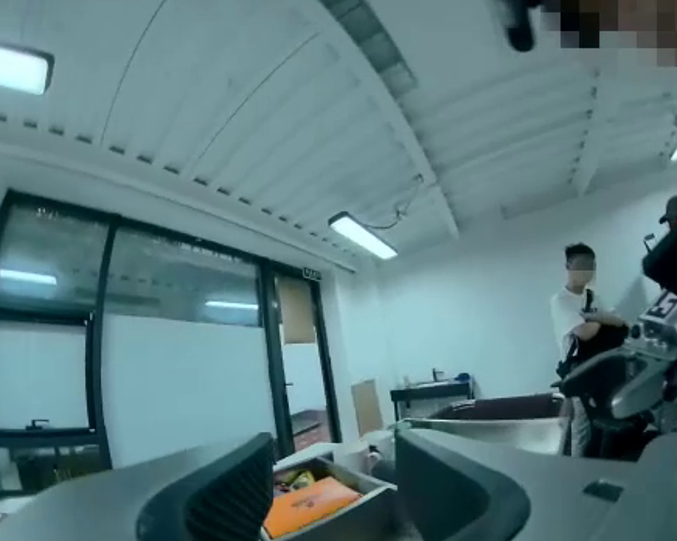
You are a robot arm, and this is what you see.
distance camera to the spot at column 157, row 386 (m) ... 1.39
distance camera to the spot at column 132, row 268 (m) ... 1.58
more remote of the spot at column 146, row 132 and the spot at column 325, row 314 ... spot at column 325, row 314
the spot at column 124, row 395 vs the spot at column 350, row 523 nearer ... spot at column 350, row 523
the spot at column 350, row 229 distance from lens (m) ... 2.14
real distance the spot at column 325, row 314 to the spot at column 146, row 132 (m) ... 2.79
